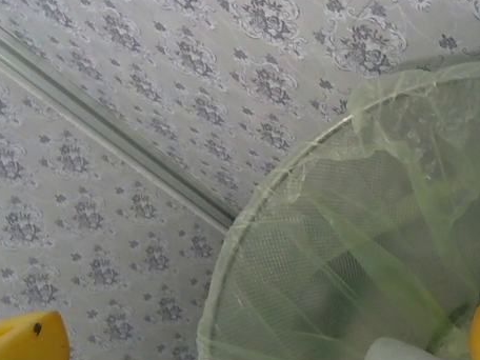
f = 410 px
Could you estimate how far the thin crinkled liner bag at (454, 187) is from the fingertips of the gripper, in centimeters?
26.1 centimeters
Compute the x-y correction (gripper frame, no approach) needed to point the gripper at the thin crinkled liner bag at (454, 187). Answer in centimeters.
14.4 centimeters to the right, then 7.1 centimeters down
